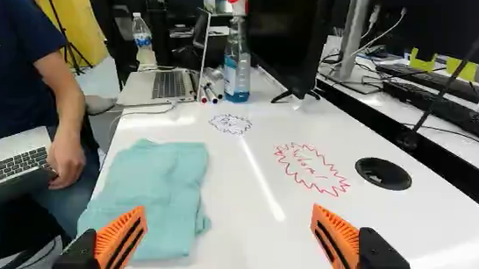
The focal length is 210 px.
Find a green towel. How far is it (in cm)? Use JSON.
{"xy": [155, 176], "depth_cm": 34.5}
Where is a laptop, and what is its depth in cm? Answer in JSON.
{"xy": [147, 87], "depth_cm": 69.5}
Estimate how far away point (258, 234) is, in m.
0.28
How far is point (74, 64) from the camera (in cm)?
345.9
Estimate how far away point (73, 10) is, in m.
3.09
